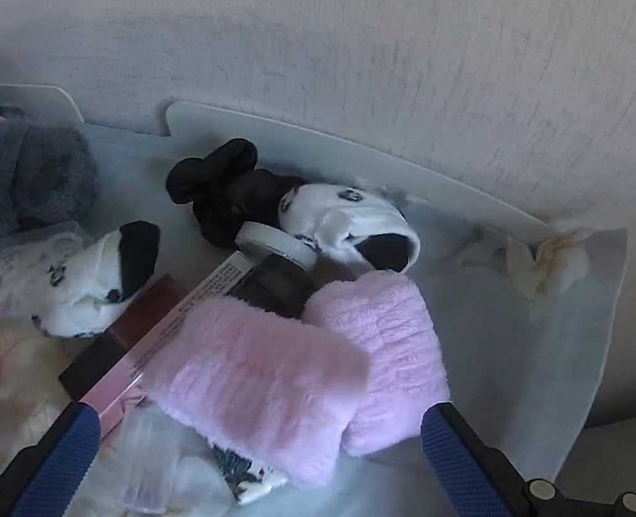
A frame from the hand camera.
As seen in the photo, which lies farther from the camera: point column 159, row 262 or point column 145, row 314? point column 159, row 262
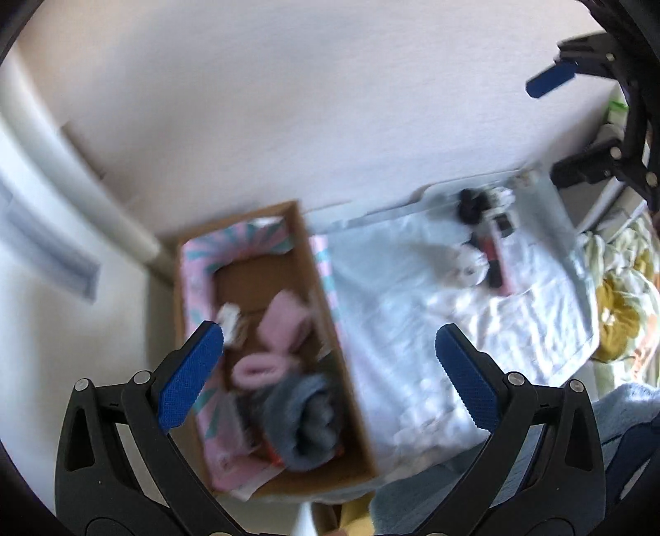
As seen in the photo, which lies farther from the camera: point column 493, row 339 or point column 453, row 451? point column 493, row 339
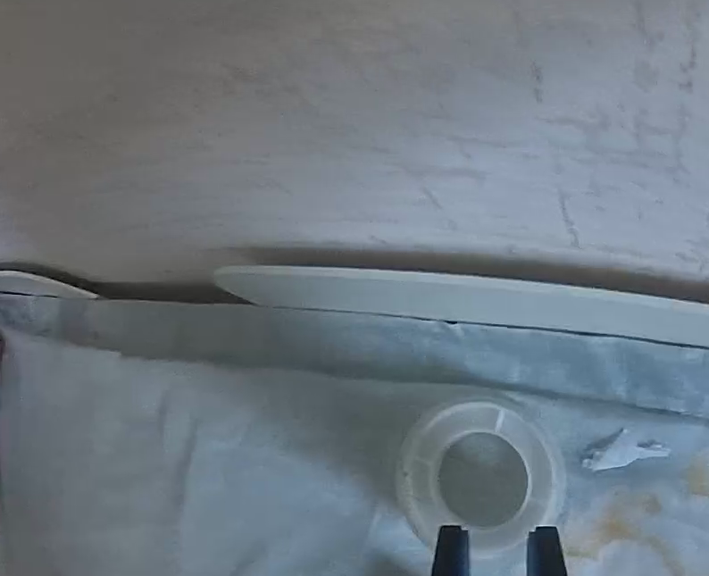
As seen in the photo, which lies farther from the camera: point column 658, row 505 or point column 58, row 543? point column 58, row 543
